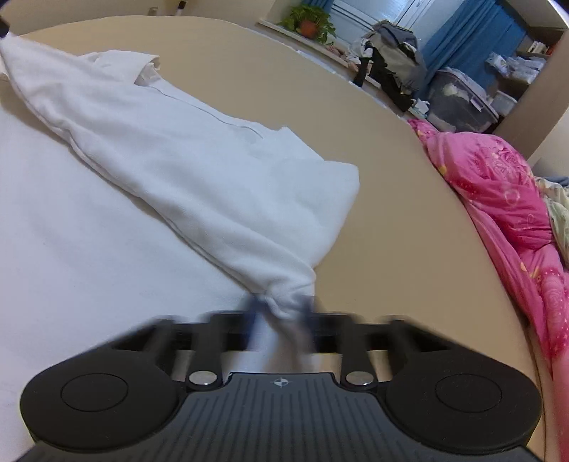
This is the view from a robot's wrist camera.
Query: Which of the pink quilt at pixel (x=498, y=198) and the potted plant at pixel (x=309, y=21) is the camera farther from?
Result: In this photo, of the pink quilt at pixel (x=498, y=198) and the potted plant at pixel (x=309, y=21), the more distant one is the potted plant.
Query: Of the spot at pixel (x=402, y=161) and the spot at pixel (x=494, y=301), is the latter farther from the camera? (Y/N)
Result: N
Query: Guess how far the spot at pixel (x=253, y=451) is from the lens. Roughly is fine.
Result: Looking through the camera, the spot at pixel (x=253, y=451) is about 4 cm away.
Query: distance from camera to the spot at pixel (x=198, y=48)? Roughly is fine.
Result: The spot at pixel (x=198, y=48) lies at roughly 52 cm from the camera.
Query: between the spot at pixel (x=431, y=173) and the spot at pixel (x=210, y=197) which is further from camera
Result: Of the spot at pixel (x=431, y=173) and the spot at pixel (x=210, y=197), the one with the larger depth is the spot at pixel (x=431, y=173).
